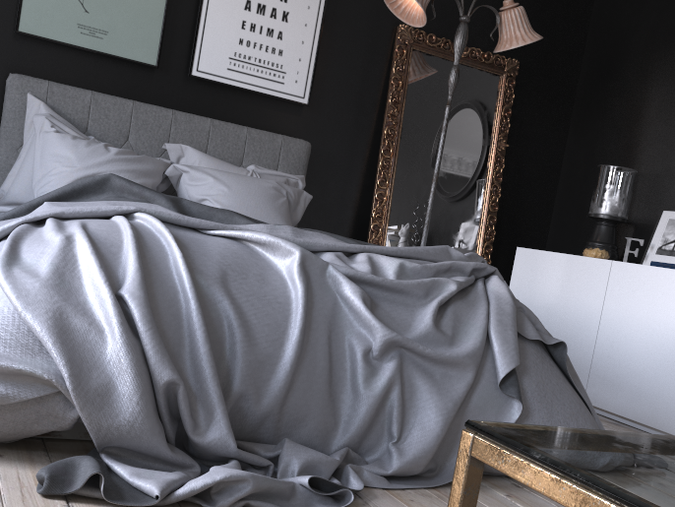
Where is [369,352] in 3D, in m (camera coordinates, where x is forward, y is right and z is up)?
(2.84, 0.10, -0.33)

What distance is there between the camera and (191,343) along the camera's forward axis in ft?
8.27

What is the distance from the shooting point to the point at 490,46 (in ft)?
20.4

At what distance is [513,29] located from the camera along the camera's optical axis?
213 inches

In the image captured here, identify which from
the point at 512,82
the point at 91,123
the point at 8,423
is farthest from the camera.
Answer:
the point at 512,82

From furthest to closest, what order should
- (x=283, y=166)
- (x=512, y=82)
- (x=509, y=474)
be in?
1. (x=512, y=82)
2. (x=283, y=166)
3. (x=509, y=474)

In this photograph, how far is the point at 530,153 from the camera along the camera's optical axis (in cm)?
644

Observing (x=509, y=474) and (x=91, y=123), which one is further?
(x=91, y=123)

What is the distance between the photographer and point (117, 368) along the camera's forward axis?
2.36m

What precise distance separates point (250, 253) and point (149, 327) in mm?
590

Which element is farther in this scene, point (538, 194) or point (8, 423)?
point (538, 194)

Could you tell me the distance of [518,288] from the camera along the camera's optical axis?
5.73 meters

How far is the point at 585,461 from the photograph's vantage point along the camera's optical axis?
839 millimetres

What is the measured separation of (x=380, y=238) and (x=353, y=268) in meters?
2.72

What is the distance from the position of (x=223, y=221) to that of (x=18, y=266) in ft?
2.95

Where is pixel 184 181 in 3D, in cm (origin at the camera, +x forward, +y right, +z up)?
(488, -84, 39)

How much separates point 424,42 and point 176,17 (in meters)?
1.67

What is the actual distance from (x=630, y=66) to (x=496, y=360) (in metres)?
3.80

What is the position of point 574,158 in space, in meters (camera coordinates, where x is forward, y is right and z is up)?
(6.45, 1.75, 0.70)

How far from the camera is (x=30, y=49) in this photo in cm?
499

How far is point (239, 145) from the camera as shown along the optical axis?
5351 mm

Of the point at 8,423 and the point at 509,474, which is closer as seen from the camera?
the point at 509,474

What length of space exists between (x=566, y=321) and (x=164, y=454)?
11.3ft
